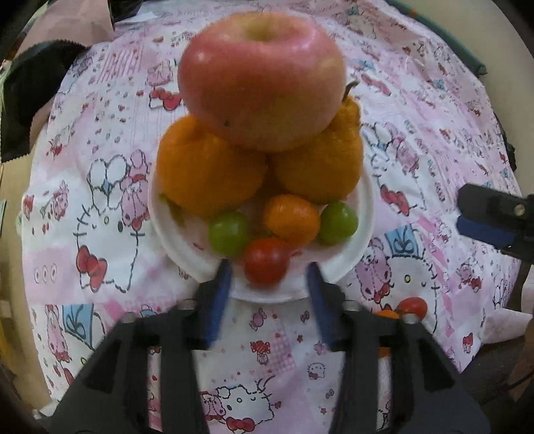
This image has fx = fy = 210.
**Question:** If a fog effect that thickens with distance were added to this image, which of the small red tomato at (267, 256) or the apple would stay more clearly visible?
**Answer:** the apple

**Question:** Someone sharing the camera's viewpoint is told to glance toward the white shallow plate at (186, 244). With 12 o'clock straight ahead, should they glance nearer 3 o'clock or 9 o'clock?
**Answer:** 9 o'clock

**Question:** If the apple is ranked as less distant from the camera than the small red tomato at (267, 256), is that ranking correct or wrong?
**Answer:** correct

